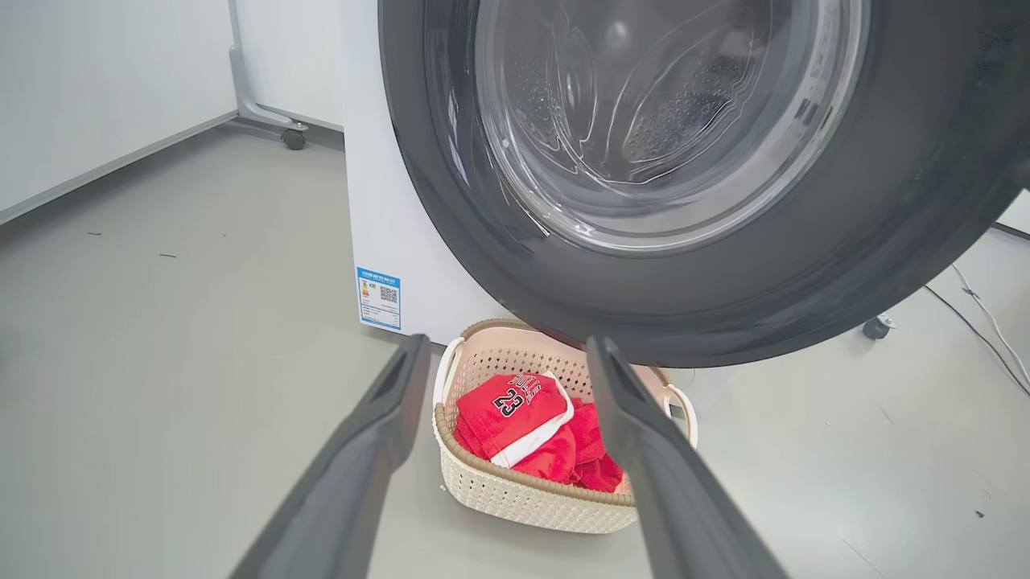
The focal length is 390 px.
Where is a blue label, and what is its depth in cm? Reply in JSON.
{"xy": [377, 298], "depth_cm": 58.1}
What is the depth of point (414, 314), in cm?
58.7
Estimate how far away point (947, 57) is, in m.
0.276
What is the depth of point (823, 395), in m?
0.695
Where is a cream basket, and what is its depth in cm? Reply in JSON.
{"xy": [522, 495], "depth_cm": 40.4}
